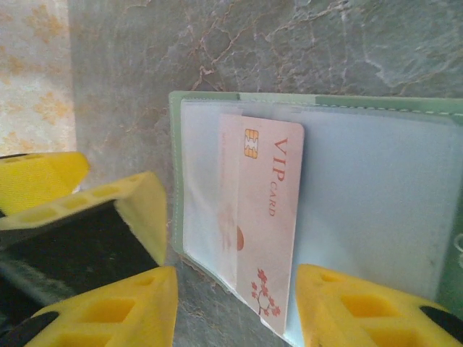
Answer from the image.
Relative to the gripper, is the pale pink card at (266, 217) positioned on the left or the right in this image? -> Right
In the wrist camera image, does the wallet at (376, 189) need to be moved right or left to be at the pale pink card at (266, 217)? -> Left
